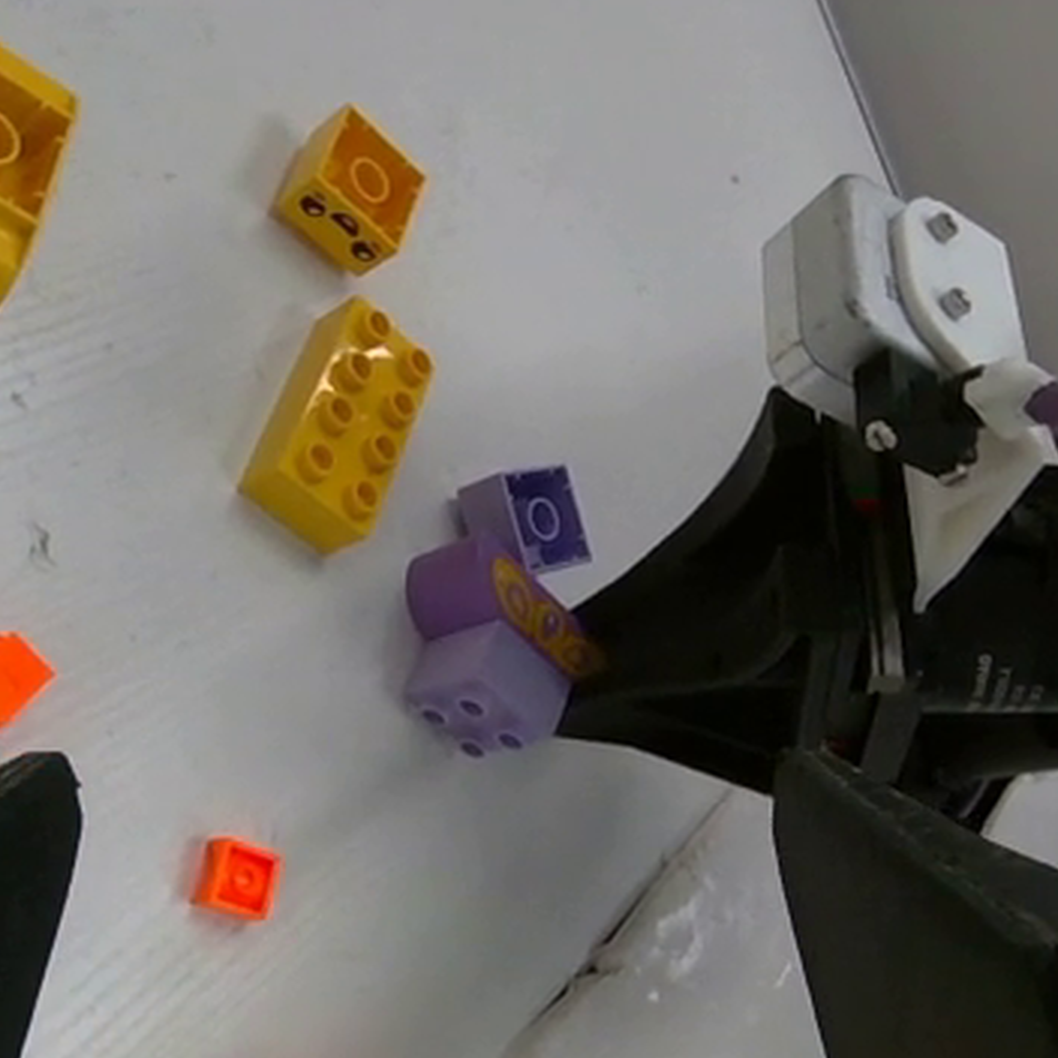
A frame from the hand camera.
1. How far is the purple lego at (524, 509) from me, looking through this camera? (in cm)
35.4 centimetres
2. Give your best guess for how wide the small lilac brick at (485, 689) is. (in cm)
4.2 centimetres
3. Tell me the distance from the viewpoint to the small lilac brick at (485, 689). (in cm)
31.6 centimetres
